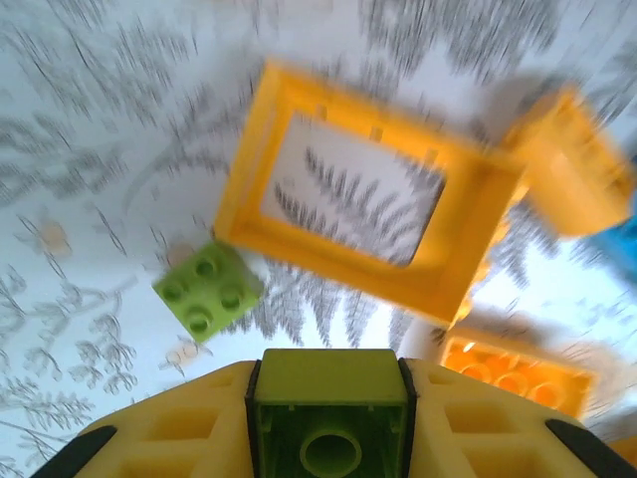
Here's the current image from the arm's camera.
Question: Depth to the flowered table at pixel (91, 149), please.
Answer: I'd estimate 0.166 metres.

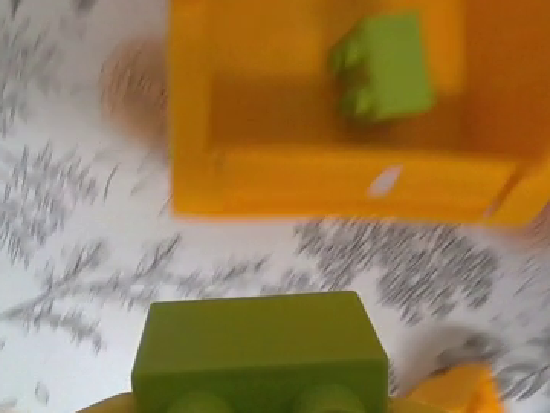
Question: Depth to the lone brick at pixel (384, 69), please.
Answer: I'd estimate 0.189 metres.

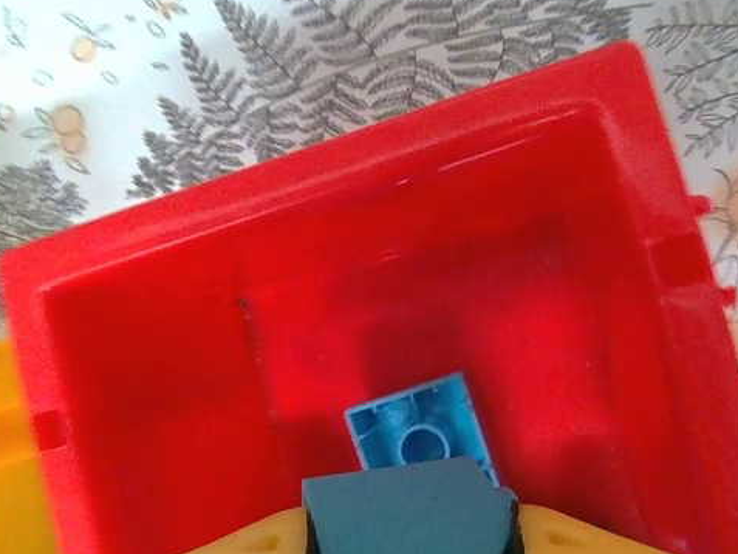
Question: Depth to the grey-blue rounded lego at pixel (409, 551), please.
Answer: I'd estimate 0.076 metres.

